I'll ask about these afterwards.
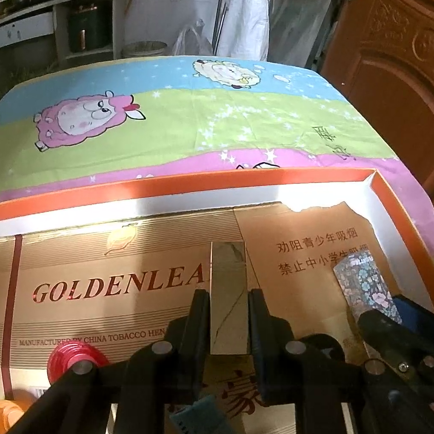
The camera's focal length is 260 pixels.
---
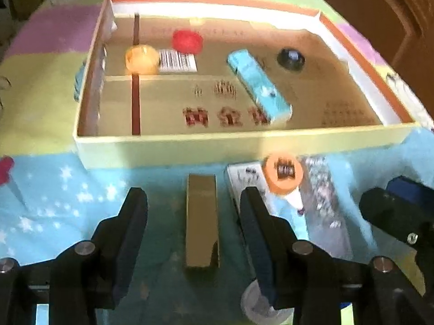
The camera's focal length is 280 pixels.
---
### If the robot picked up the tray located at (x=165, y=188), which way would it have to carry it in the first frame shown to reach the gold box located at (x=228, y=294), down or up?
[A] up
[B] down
[B] down

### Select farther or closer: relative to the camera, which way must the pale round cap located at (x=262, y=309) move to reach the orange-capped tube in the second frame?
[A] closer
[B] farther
[B] farther

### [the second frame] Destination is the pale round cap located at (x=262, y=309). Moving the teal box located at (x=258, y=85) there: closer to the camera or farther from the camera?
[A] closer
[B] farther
[A] closer

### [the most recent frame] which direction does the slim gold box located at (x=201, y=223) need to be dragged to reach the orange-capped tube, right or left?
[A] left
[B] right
[B] right

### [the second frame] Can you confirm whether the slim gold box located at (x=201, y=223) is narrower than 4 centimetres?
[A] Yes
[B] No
[A] Yes

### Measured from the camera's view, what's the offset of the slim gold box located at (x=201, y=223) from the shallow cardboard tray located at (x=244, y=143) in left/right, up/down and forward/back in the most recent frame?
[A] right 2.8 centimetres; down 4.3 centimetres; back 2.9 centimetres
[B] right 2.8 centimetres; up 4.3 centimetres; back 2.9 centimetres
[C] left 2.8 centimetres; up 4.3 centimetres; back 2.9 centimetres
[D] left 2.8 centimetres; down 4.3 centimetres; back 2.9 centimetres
[D] left 2.8 centimetres; down 4.3 centimetres; back 2.9 centimetres

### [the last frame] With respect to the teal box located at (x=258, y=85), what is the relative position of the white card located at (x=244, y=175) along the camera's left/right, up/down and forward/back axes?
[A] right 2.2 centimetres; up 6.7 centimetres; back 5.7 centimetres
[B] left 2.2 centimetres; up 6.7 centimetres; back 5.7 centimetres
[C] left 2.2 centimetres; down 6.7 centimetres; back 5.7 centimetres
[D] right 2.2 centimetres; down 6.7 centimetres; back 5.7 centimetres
[C] left 2.2 centimetres; down 6.7 centimetres; back 5.7 centimetres

